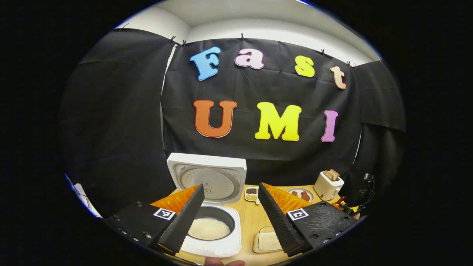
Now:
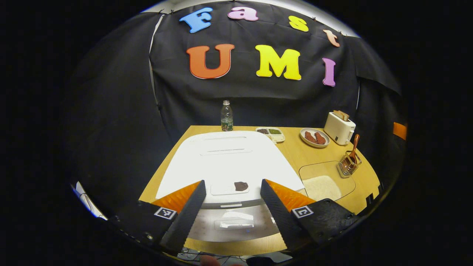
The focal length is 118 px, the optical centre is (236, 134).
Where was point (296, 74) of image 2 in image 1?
[294, 134]
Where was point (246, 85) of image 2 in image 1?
[244, 147]
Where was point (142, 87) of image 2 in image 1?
[152, 132]
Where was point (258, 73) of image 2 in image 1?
[256, 135]
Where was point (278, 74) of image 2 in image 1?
[276, 136]
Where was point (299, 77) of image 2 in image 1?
[297, 138]
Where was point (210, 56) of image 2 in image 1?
[214, 113]
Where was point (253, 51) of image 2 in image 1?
[254, 110]
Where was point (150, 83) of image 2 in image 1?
[160, 129]
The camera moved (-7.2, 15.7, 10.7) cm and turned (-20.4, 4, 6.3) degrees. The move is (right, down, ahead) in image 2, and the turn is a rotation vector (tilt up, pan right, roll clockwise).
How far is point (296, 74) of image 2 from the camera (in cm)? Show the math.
In image 1: (294, 134)
Lens distortion: too large to triangulate
Depth by eye: about 63.6 cm
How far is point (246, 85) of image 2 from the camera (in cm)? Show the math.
In image 1: (244, 147)
Lens distortion: too large to triangulate
Depth by eye: about 68.5 cm
